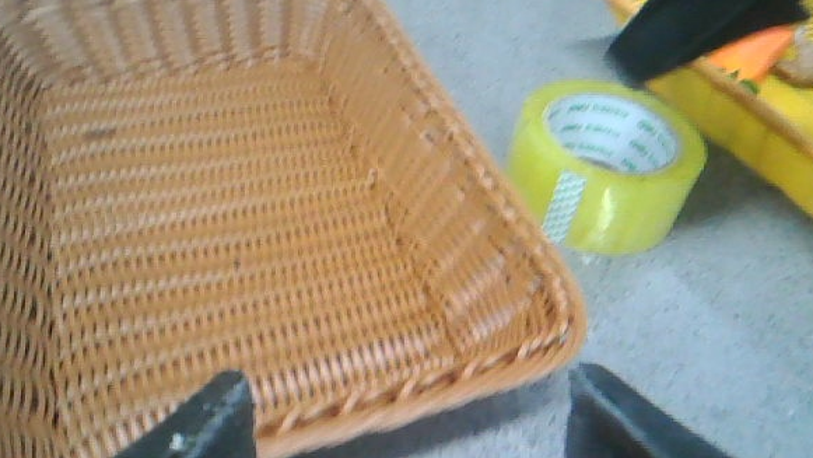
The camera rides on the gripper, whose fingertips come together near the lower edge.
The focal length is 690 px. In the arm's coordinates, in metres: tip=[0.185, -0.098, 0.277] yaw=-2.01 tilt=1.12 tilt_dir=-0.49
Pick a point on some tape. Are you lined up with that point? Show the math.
Tape: pixel (571, 161)
Where the gripper would land if it went straight down: below the picture
Gap right in the picture ≈ 0.107 m
Gap up in the picture ≈ 0.240 m
Picture right, in the arm's axes = (cos(yaw), sin(yaw)) = (cos(-2.01), sin(-2.01)) = (-0.425, -0.905)
Picture up, in the arm's axes = (-sin(yaw), cos(yaw)) = (0.905, -0.425)
Move = gap right · picture right + gap up · picture up = 0.107 · (-0.425, -0.905) + 0.240 · (0.905, -0.425) = (0.172, -0.199) m
Goal = tip + move = (0.185, -0.098) + (0.172, -0.199) = (0.357, -0.297) m
Length of the move = √(0.172² + (-0.199)²) = 0.263 m
Lined up (within 0.02 m)? 0.263 ≥ 0.02, so no
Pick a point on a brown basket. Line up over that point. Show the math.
Brown basket: pixel (223, 174)
Where the gripper would land if it went straight down: below the picture
Gap right in the picture ≈ -0.082 m
Gap up in the picture ≈ 0.240 m
Picture right, in the arm's axes = (cos(yaw), sin(yaw)) = (cos(-2.01), sin(-2.01)) = (-0.425, -0.905)
Picture up, in the arm's axes = (-sin(yaw), cos(yaw)) = (0.905, -0.425)
Move = gap right · picture right + gap up · picture up = -0.082 · (-0.425, -0.905) + 0.240 · (0.905, -0.425) = (0.252, -0.028) m
Goal = tip + move = (0.185, -0.098) + (0.252, -0.028) = (0.437, -0.126) m
Length of the move = √(0.252² + (-0.028)²) = 0.254 m
Already lined up (within 0.02 m)? 0.254 ≥ 0.02, so no
